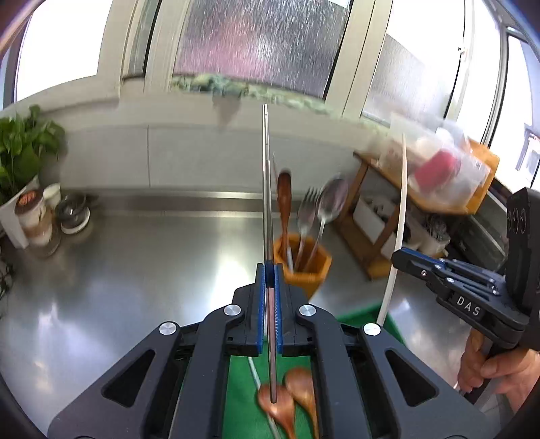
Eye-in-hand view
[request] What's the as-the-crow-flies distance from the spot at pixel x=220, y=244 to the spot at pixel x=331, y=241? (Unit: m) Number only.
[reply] 0.253
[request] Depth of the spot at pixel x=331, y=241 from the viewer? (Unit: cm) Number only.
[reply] 47.0
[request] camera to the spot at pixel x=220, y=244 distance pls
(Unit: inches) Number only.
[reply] 15.2
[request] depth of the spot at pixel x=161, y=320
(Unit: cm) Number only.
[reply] 23.6
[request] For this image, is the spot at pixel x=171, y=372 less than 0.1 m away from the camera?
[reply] yes
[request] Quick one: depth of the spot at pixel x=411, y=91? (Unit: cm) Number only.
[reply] 42.8
